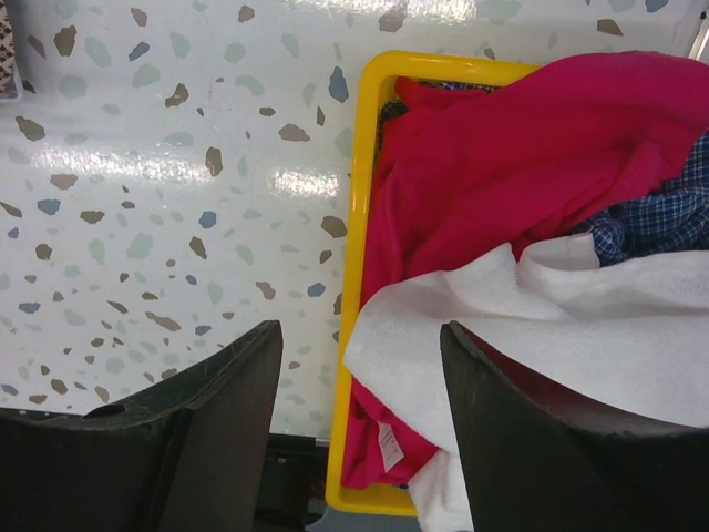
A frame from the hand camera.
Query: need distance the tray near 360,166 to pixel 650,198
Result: Approximately 17.8 centimeters.
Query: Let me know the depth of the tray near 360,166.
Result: Approximately 24.9 centimeters.
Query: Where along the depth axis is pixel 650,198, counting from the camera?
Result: Approximately 26.2 centimeters.
